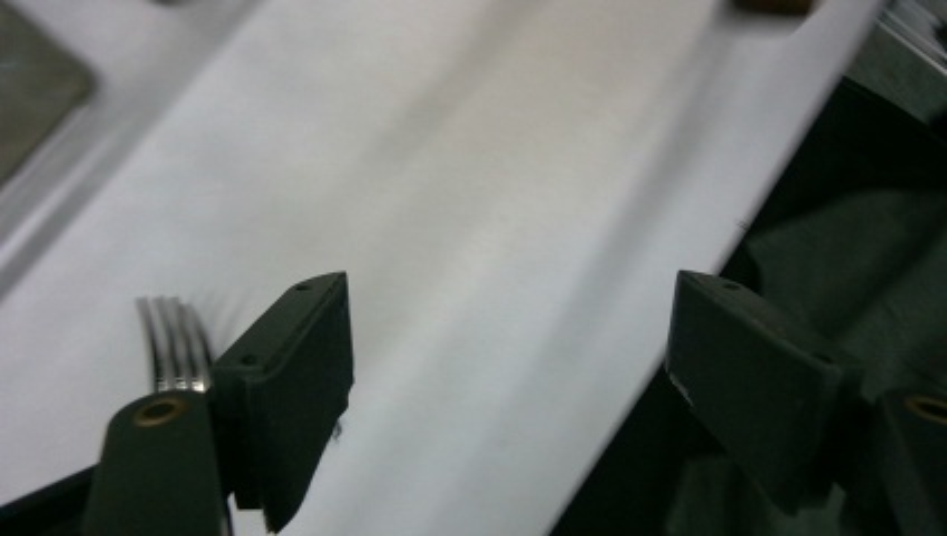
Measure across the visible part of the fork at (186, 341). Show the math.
Actual size ≈ 1.9 cm
Opposite edges: (153, 349), (205, 337)
Size in pixels = √((205 - 153)² + (349 - 337)²) = 53 px
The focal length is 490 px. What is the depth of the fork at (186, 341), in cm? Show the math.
Depth = focal length × actual size / size in pixels = 490 × 1.9 / 53 = 17.6 cm
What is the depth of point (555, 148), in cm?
20.7
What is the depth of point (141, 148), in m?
0.186
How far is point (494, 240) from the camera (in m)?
0.201
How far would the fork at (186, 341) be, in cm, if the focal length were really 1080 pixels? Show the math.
Depth = focal length × actual size / size in pixels = 1080 × 1.9 / 53 = 38.7 cm
